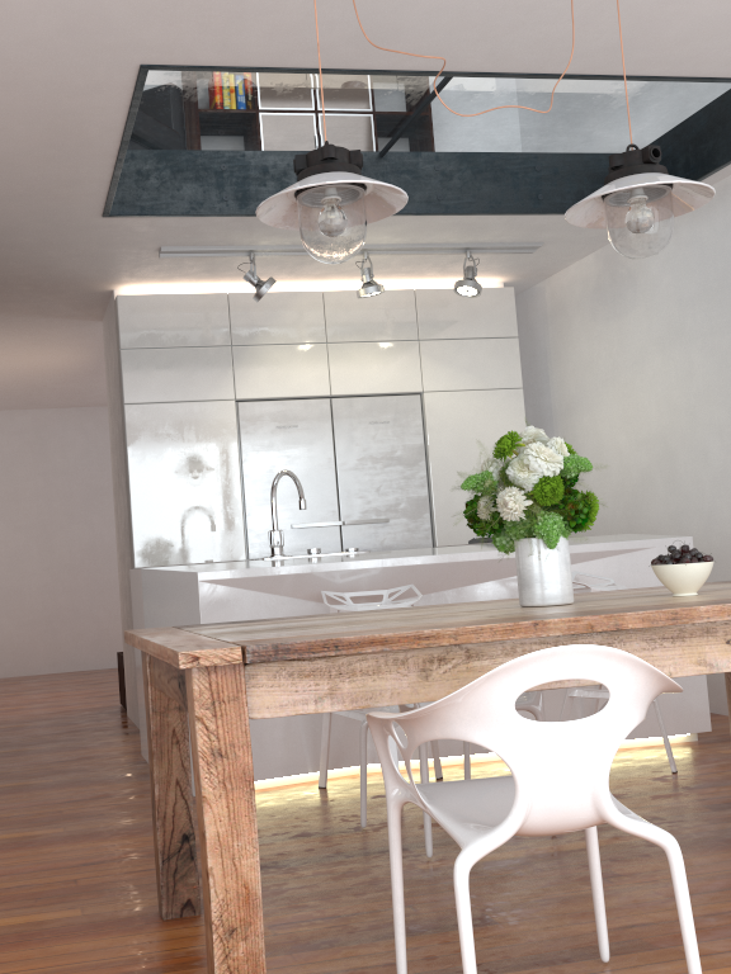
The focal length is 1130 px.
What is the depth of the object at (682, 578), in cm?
277.8
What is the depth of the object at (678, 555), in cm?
278.1
